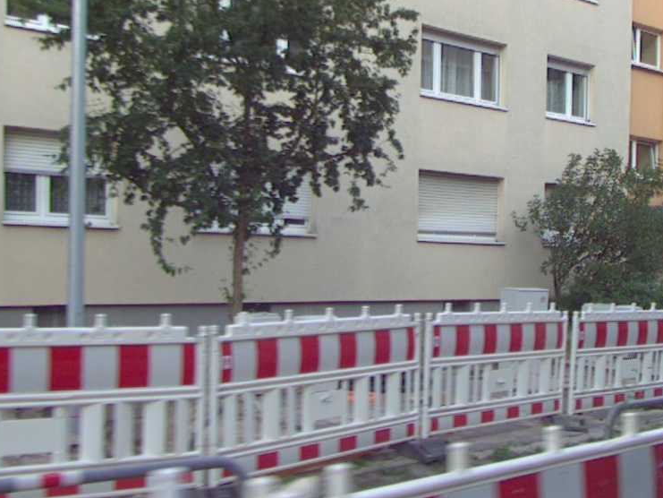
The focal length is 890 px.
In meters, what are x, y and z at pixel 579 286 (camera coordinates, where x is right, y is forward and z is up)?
(4.79, 17.10, -0.69)

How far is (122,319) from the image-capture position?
1395 centimetres

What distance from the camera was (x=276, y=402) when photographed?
9451 mm

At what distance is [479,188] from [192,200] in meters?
9.37

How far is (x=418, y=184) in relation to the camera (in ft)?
57.4

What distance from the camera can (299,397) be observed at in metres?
9.75

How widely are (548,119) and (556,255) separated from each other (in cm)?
363

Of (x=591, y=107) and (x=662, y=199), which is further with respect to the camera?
(x=591, y=107)

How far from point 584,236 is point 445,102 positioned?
3.79 meters

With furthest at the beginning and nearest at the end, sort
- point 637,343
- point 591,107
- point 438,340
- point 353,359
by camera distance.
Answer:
point 591,107
point 637,343
point 438,340
point 353,359

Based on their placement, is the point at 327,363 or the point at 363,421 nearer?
the point at 327,363

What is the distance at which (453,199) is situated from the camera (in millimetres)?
18356

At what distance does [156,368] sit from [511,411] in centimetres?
378

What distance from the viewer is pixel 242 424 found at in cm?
863

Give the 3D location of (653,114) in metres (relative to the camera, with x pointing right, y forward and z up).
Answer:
(8.21, 22.71, 3.29)

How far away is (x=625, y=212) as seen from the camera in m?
17.2

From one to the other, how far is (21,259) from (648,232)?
11474 mm

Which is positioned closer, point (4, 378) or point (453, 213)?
point (4, 378)

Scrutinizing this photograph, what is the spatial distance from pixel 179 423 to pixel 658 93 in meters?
17.7

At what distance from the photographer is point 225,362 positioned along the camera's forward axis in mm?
5569

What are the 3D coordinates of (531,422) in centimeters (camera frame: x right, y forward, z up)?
(191, 839, -159)

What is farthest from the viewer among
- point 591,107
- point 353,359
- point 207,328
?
point 591,107

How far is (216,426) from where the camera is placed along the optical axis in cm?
851
